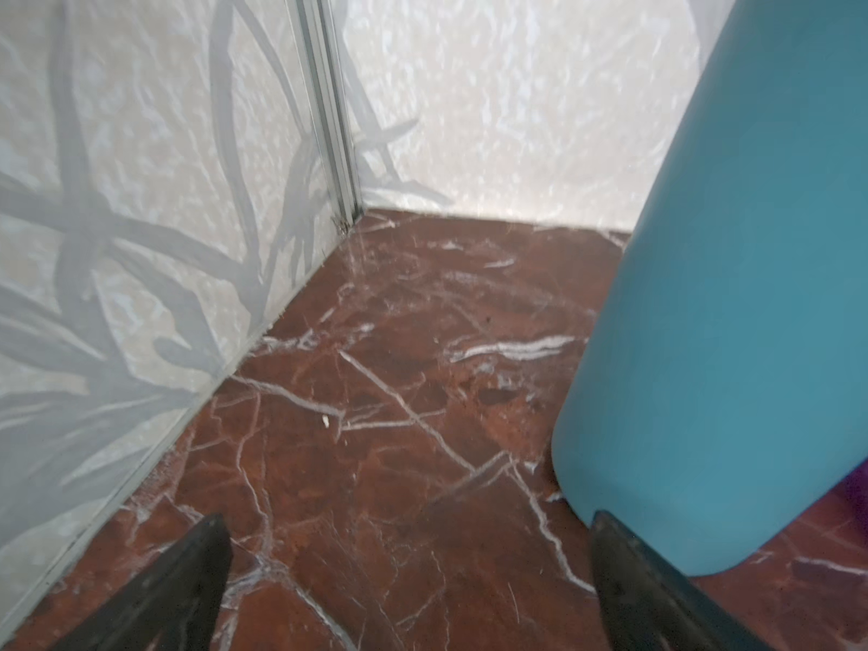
<question>Tell me the sideways offset of the blue vase @ [763, 282] relative to the end effector.</question>
<answer>Looks like 0.091 m to the right.</answer>
<question>Depth of the blue vase @ [763, 282] from the viewer?</question>
<answer>It's 0.092 m away.</answer>
<question>Check the wrist cam and decide if the hand goes up or down to aim at the blue vase @ [763, 282].</question>
<answer>Looks like up.</answer>
